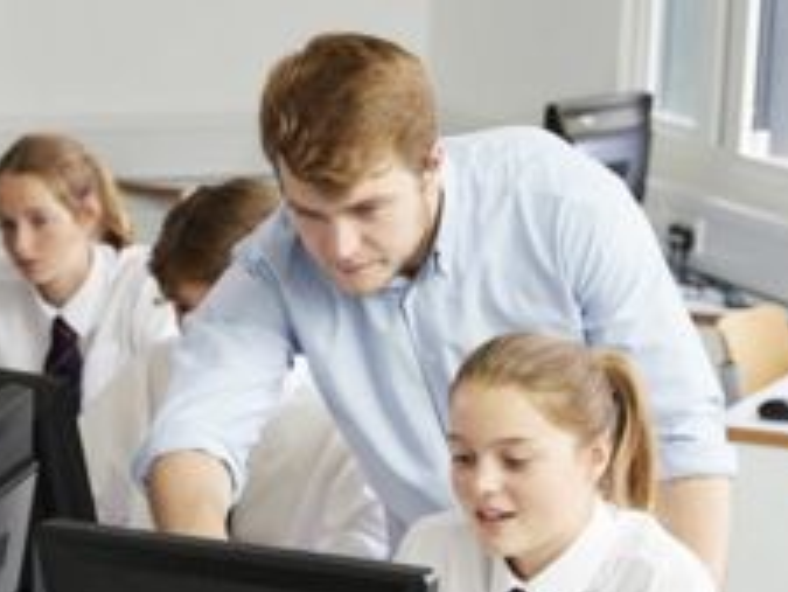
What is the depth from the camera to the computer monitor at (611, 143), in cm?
614.5
